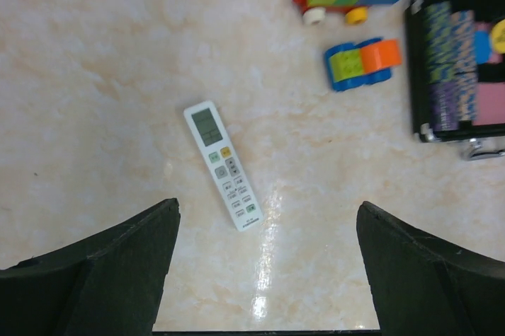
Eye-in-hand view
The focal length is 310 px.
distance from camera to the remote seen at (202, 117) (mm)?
Approx. 331 mm.
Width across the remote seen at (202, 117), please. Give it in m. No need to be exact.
Approx. 0.03 m.
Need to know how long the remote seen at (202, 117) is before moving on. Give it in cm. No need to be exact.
Approx. 15 cm.
